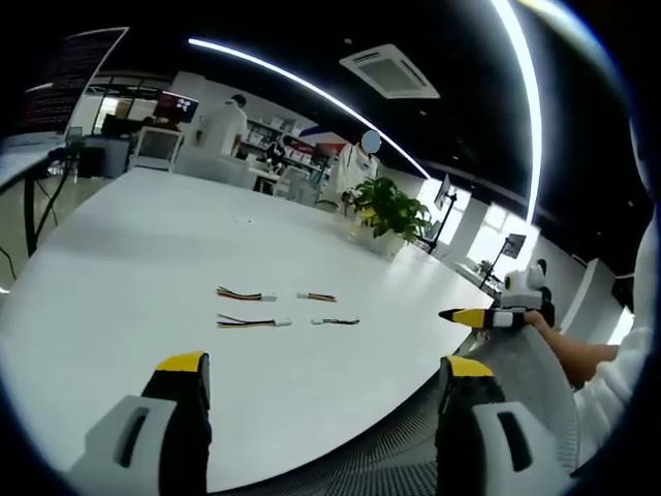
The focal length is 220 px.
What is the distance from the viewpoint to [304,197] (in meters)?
2.99

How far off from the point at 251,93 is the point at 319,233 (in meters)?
5.56

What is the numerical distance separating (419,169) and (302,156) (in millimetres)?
3253

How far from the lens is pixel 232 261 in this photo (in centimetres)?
37.2

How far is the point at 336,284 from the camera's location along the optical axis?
473 mm

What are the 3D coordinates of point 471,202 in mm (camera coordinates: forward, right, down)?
(4622, 3692, -1418)

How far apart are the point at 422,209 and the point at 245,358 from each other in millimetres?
866

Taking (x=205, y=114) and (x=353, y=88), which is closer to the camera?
(x=205, y=114)

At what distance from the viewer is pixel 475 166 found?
11.532 ft

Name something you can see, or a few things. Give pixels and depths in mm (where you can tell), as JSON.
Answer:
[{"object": "potted plant", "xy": [390, 212], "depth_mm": 871}, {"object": "big white table", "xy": [125, 269]}]

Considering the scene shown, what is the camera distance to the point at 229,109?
1903mm

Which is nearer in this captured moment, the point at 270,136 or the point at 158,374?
the point at 158,374

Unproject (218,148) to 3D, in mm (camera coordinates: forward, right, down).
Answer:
(2022, -1241, -1229)

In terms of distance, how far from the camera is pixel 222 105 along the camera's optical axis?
74.40 inches

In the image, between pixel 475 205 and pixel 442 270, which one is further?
pixel 475 205

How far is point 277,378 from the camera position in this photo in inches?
7.67

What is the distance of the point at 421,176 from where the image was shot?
5582mm

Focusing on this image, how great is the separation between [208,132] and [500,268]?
5348 mm
